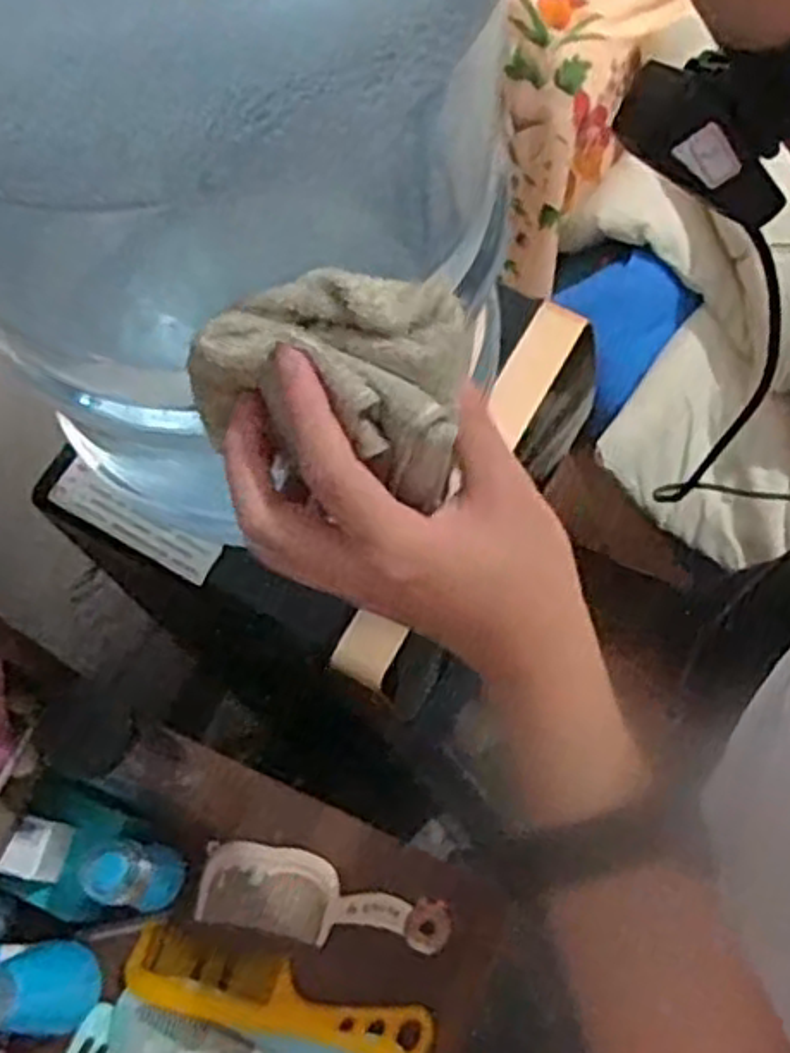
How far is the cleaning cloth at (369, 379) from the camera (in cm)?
35.9
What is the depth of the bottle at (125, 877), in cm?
62.2
